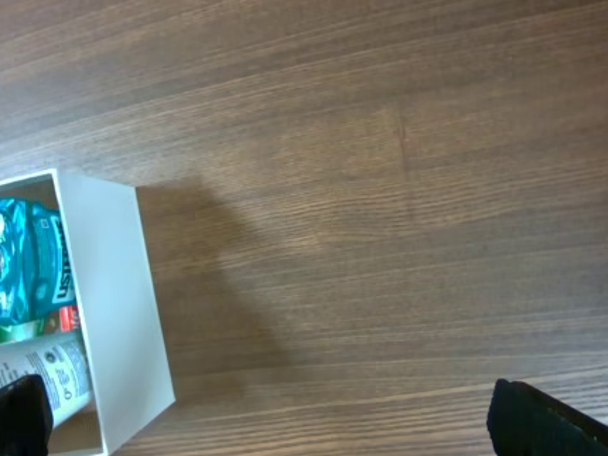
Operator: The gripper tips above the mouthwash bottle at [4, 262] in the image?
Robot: no
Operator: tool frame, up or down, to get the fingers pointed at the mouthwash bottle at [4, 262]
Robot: down
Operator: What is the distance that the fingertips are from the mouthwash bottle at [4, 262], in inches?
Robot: 8.8 in
